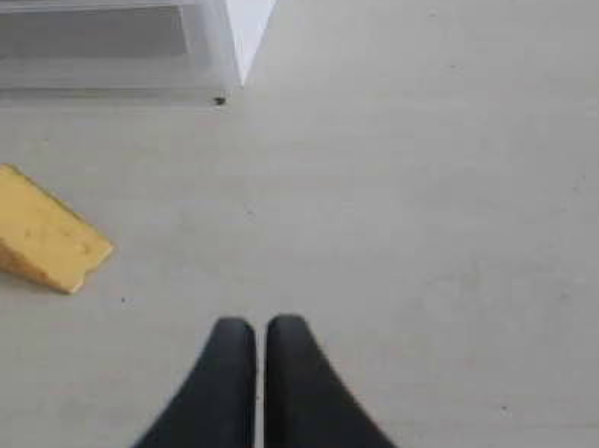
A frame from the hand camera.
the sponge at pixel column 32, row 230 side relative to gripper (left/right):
left
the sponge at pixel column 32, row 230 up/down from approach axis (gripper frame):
8.4 centimetres down
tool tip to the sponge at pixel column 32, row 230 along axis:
23.0 centimetres
